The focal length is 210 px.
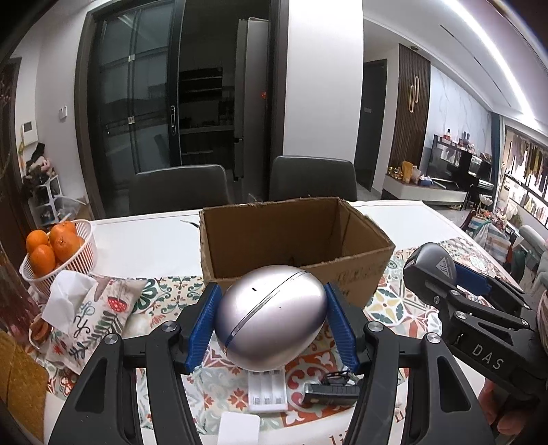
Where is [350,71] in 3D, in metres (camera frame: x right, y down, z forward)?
(0.572, -1.165, 1.108)

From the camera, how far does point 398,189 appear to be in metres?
2.259

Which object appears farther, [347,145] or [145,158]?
[347,145]

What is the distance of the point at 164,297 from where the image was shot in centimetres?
33.3

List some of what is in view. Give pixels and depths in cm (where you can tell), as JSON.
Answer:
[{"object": "tissue pouch", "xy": [92, 315]}, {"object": "white card", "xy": [238, 428]}, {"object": "silver egg-shaped case", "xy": [271, 315], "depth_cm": 8.7}, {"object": "open cardboard box", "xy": [360, 274], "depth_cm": 23.5}, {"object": "white battery charger", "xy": [267, 394], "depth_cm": 20.3}]

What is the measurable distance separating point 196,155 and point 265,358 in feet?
11.057

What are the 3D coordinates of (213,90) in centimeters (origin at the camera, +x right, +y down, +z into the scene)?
(-90.0, -218.9, 262.3)

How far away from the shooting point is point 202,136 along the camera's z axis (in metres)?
2.848

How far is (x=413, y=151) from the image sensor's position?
236.4 cm

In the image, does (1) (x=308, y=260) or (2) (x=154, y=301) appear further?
(1) (x=308, y=260)

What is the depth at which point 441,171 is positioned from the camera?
2.469 metres

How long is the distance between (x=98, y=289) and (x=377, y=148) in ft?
10.852

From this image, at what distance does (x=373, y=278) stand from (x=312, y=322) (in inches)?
7.84

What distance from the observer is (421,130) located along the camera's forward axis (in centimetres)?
217.8

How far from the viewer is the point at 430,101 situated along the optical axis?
1.919 m

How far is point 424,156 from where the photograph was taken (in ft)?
7.871

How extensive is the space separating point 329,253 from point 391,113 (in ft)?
9.098

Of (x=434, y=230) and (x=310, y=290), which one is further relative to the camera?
(x=434, y=230)
